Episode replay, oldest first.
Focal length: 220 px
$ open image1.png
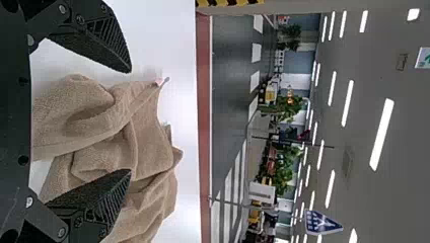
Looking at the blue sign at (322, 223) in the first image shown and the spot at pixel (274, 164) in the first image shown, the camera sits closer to the blue sign at (322, 223) in the first image shown.
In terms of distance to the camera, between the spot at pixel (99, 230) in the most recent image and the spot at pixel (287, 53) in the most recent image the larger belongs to the spot at pixel (287, 53) in the most recent image.
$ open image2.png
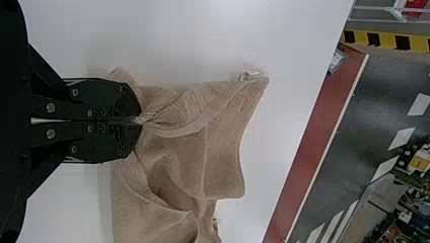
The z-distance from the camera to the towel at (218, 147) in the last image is 0.36m.
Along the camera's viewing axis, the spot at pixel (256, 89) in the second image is 0.35m out.
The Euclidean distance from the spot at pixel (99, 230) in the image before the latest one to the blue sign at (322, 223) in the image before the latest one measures 3.84m.
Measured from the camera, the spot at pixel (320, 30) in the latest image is 0.42m away.
